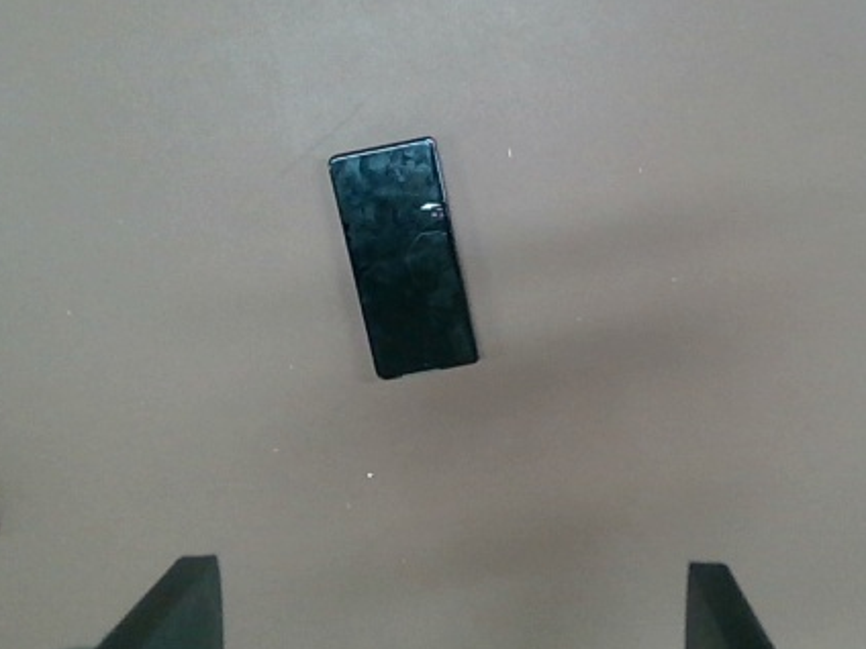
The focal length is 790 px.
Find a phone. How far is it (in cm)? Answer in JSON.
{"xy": [389, 186], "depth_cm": 52.9}
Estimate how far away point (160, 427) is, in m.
0.56
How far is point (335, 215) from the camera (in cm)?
53.4
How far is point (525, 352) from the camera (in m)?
0.56
